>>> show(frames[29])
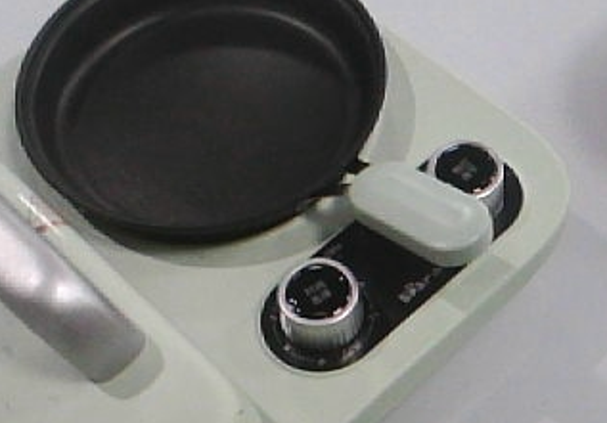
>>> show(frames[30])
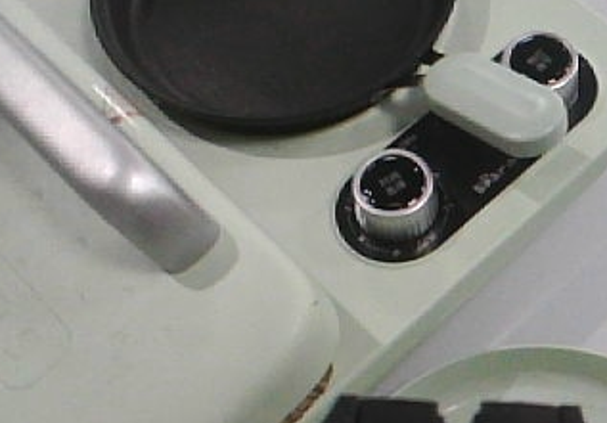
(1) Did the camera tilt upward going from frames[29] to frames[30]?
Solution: no
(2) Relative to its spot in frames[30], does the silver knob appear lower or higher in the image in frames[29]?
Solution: lower
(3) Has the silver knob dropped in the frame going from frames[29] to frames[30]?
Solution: no
